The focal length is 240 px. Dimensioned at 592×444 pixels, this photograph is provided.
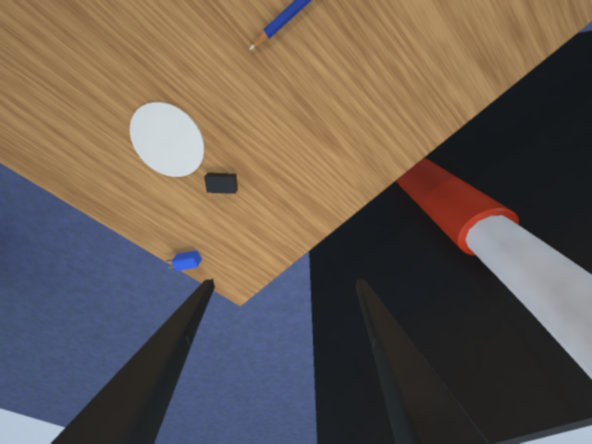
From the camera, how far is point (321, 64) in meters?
0.285

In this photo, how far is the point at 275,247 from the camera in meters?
0.425

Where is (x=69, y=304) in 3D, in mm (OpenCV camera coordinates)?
(-1706, 625, 1791)

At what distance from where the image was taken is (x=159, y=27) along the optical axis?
0.888 ft

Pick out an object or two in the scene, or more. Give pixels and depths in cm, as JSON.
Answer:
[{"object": "pencil", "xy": [280, 20], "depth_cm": 25.8}, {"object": "charger", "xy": [185, 261], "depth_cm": 41.2}, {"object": "coaster", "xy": [166, 139], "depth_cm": 32.9}, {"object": "block", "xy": [221, 183], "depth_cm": 34.7}]

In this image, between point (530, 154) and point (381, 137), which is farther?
point (530, 154)

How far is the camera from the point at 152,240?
0.423m

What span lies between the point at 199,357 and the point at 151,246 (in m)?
2.128

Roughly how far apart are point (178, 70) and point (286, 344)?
2.084 meters

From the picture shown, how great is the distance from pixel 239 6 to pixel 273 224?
0.917 feet

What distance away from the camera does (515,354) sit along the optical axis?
0.315 meters

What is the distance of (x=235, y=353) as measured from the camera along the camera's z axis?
6.790ft

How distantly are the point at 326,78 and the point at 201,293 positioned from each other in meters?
0.282

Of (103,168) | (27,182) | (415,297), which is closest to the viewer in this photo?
(103,168)

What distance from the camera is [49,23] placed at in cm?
27.1

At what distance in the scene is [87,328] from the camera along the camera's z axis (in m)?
1.935

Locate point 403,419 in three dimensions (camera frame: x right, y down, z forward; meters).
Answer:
(0.039, 0.072, 0.087)

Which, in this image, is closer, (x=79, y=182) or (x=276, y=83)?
(x=276, y=83)
